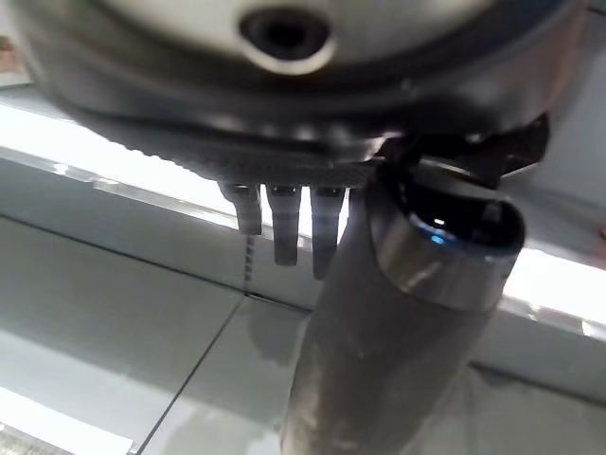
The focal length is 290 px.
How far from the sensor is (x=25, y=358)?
357 mm

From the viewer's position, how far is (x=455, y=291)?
0.051 m

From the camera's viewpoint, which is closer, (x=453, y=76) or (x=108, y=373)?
(x=453, y=76)

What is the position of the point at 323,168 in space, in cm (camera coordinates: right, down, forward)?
(0.2, -1.6, 6.7)

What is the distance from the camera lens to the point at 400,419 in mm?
67

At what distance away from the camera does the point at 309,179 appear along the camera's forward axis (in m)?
0.079

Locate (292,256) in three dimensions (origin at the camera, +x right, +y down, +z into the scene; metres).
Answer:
(-0.014, 0.010, 0.165)

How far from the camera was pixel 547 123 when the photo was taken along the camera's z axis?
6.0 centimetres

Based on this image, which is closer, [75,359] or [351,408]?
[351,408]

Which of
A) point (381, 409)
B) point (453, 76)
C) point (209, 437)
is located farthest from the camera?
point (209, 437)

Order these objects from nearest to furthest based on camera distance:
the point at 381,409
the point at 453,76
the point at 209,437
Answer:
the point at 453,76 → the point at 381,409 → the point at 209,437

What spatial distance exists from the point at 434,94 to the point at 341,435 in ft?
0.250

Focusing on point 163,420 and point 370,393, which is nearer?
point 370,393

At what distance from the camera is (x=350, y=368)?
0.064 metres

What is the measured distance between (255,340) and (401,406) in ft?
1.369

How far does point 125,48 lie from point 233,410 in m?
0.417

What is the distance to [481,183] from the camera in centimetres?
5.2

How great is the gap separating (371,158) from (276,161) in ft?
0.068

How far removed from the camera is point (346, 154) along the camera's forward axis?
0.058 m

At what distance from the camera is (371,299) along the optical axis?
58 millimetres

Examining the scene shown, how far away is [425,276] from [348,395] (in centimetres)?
3.6

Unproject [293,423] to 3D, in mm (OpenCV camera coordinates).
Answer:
(-6, 51, 79)

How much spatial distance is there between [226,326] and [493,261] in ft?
1.511
